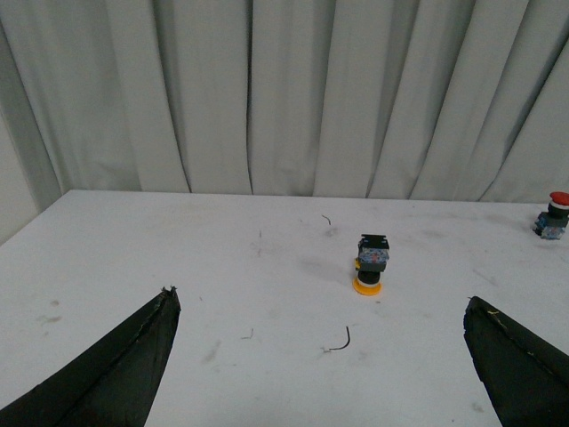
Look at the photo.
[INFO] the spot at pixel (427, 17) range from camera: 19.7 in.
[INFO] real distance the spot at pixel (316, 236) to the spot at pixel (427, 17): 14.2 in.
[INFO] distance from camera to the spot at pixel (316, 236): 23.2 in.
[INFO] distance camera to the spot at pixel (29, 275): 19.2 in.
